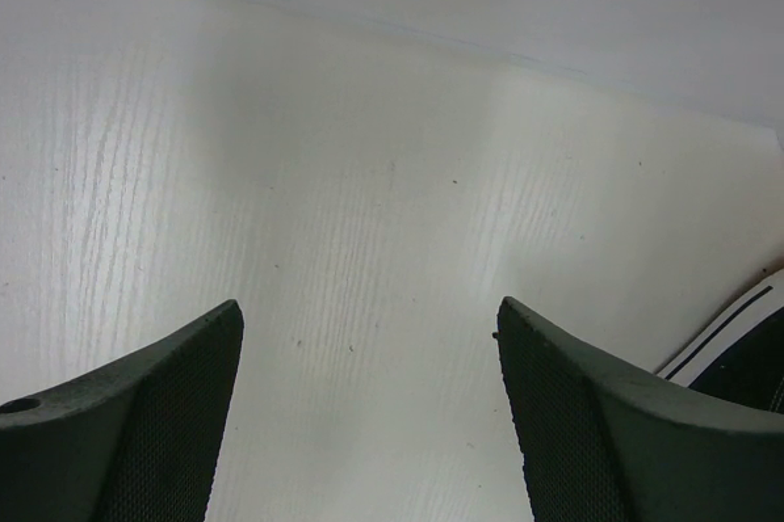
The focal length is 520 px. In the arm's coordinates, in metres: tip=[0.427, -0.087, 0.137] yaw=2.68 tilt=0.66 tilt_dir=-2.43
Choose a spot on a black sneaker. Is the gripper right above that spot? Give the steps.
Black sneaker: pixel (733, 363)
Spot straight below the gripper: (296, 218)
Error right in the picture ≈ 0.293 m
Error up in the picture ≈ -0.117 m
Picture right, in the arm's axes = (cos(yaw), sin(yaw)) = (cos(2.68), sin(2.68)) = (-0.895, 0.445)
Picture up, in the arm's axes = (-sin(yaw), cos(yaw)) = (-0.445, -0.895)
Move = error right * picture right + error up * picture up = 0.293 * (-0.895, 0.445) + (-0.117) * (-0.445, -0.895) = (-0.210, 0.235) m
Goal = tip + move = (0.427, -0.087) + (-0.210, 0.235) = (0.217, 0.148) m
Distance to move = sqrt((-0.210)^2 + 0.235^2) = 0.315 m
Lined up (within 0.02 m)? 0.315 >= 0.02, so no
